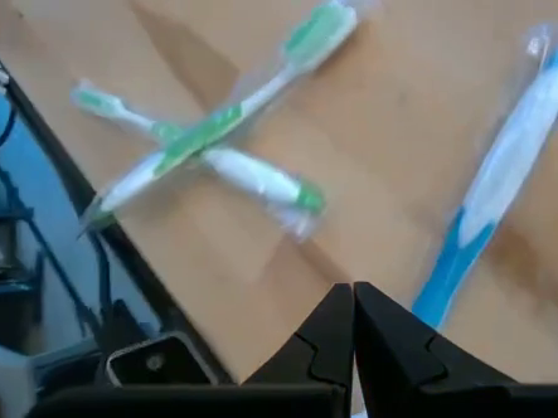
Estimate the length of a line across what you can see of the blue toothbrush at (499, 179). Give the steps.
Physical span: about 1.4 cm
Opposite edges: (479, 168), (519, 190)
Span in pixels = sqrt((519 - 479)^2 + (190 - 168)^2) = 46 px
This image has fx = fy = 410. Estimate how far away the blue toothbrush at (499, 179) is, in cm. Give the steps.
Distance = focal length * physical span / span in pixels = 410 * 1.4 / 46 = 12.5 cm
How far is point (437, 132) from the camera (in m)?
0.149
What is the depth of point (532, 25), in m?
0.130
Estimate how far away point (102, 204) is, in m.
0.233
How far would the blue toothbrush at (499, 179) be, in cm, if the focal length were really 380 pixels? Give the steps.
Distance = focal length * physical span / span in pixels = 380 * 1.4 / 46 = 11.6 cm
